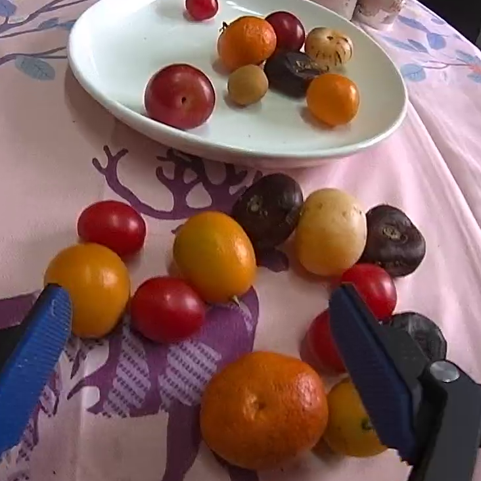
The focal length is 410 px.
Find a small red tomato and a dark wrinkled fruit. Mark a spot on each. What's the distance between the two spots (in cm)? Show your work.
Small red tomato: pixel (115, 225), depth ≈ 17.6 cm
Dark wrinkled fruit: pixel (265, 211), depth ≈ 18.5 cm
Offset across the image ≈ 6.8 cm
Depth offset = 18.5 − 17.6 = 0.9 cm
Total distance = √(offset across the image² + depth offset²) = √(6.8² + 0.9²) = 6.9 cm
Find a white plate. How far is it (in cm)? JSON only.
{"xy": [137, 30], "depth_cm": 32.4}
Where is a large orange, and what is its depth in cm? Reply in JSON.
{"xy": [265, 409], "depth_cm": 12.0}
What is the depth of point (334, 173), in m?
0.25
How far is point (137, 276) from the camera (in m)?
0.19
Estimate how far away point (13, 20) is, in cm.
34.3
